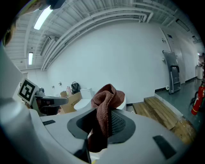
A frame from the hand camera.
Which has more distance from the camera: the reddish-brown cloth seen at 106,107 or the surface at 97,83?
the surface at 97,83
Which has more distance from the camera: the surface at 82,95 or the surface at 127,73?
the surface at 82,95
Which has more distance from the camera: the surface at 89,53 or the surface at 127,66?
the surface at 89,53
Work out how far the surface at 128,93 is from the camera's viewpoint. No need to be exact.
about 117 cm
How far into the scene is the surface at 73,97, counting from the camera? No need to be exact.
about 118 cm
